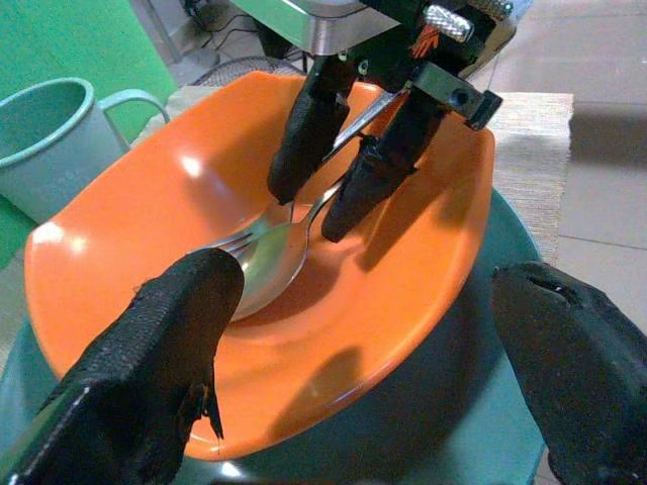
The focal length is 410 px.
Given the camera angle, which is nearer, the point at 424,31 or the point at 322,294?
the point at 424,31

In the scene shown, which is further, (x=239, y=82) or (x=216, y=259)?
(x=239, y=82)

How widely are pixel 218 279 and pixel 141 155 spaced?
0.170 meters

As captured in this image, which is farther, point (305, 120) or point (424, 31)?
point (305, 120)

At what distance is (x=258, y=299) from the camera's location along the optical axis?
197 mm

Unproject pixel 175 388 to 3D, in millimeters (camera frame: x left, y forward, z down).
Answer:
(25, 66, 24)

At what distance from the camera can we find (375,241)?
20.3cm

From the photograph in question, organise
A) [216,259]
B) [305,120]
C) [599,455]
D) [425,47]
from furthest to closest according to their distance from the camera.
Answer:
[305,120], [425,47], [216,259], [599,455]

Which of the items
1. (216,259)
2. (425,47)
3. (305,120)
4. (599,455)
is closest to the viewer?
(599,455)

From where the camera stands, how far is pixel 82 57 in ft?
1.017

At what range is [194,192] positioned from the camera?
0.235 m

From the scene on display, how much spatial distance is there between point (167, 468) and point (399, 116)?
5.14 inches

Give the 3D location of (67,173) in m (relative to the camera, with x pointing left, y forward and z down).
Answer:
(0.148, 0.230, -0.040)

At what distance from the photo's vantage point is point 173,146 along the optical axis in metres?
0.232

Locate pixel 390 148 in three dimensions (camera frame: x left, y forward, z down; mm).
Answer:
(-24, 157, -36)

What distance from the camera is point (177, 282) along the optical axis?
0.248 ft

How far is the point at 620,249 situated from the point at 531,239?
915 millimetres

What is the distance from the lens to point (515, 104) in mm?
284

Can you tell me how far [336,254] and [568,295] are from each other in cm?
14.4

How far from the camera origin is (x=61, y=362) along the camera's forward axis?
0.492 ft

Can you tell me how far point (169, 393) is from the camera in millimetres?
65

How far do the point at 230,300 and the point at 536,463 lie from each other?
0.378 ft

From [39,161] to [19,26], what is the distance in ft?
0.418
